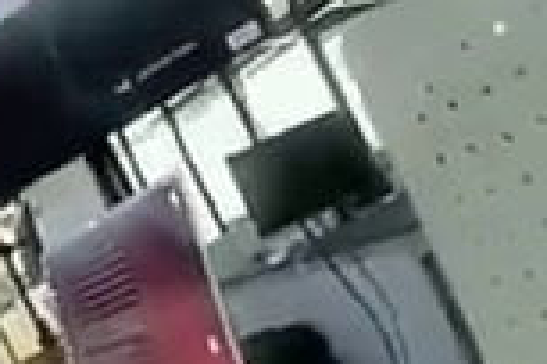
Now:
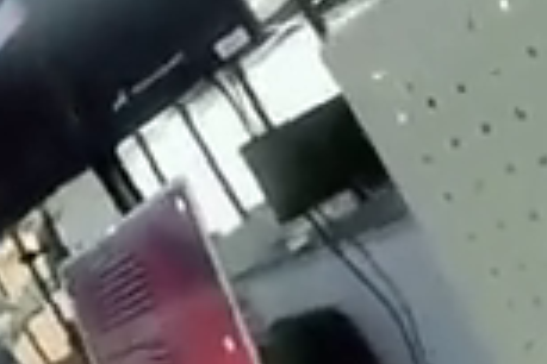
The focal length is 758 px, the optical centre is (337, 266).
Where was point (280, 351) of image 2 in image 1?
[257, 362]
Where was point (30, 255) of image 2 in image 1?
[6, 248]
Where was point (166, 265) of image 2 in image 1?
[155, 260]
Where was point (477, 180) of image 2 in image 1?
[491, 187]
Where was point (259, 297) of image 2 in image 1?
[234, 309]
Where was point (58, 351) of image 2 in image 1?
[28, 349]
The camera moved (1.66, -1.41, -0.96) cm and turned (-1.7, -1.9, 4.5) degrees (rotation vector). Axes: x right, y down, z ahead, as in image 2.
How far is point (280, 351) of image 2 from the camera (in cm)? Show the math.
Match in image 1: (257, 362)
Lens distortion: small
With the camera's turn undone = (257, 362) rotated by (1.7, 1.9, -4.5) degrees = (289, 344)
Parallax in x = 289 − 280 = 9 px, too small to triangulate
Depth ≈ 274.5 cm
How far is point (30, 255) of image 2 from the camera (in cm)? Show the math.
Match in image 1: (6, 248)
Lens distortion: too large to triangulate
Depth ≈ 433.0 cm
